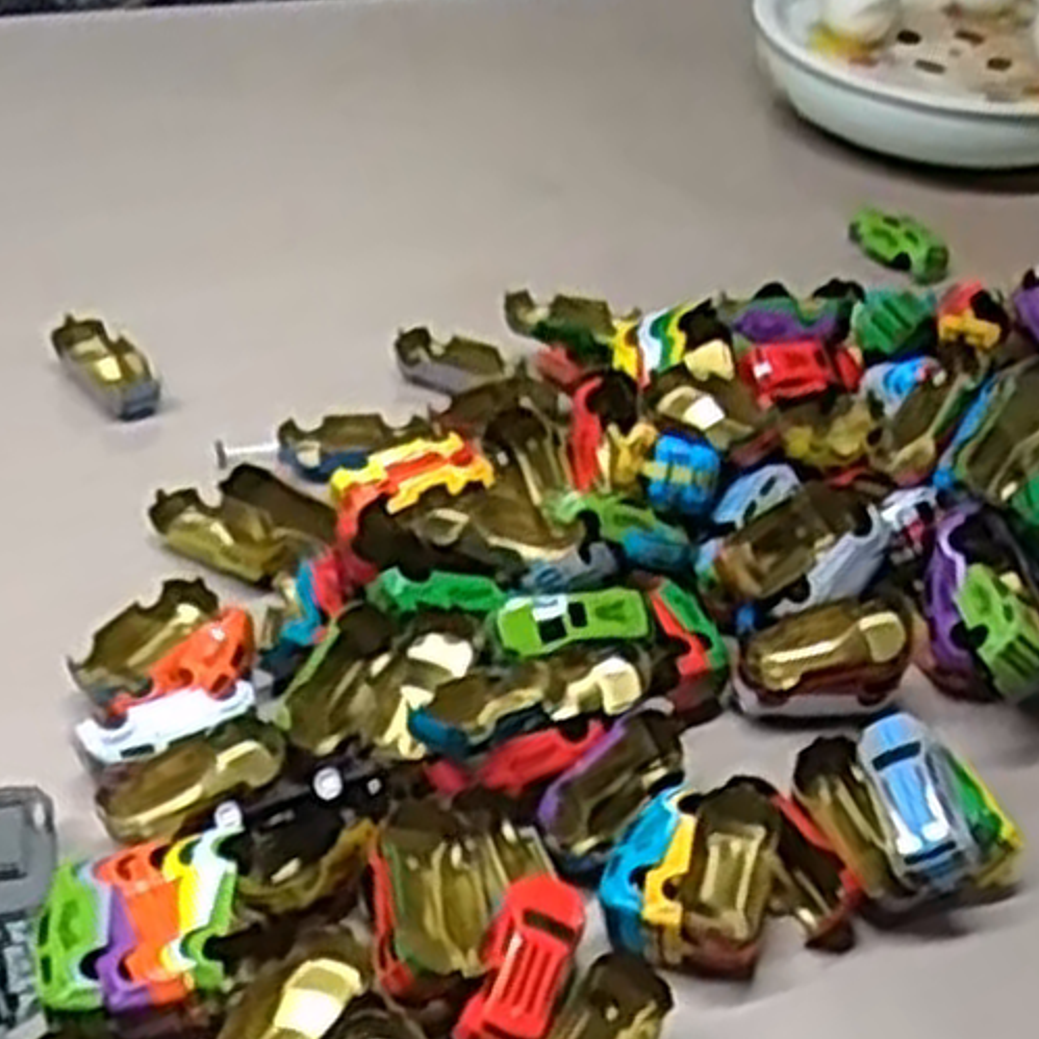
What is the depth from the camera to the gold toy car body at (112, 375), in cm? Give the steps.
Opposite edges: (61, 320), (155, 413)
True size across the line of sight ≈ 6.1 cm
Size in the image = √((155 − 61)² + (413 − 320)²) = 132 px
Focal length ≈ 1600 px
Depth = focal length × true size ÷ size in the image = 1600 × 6.1 ÷ 132 = 73.9 cm
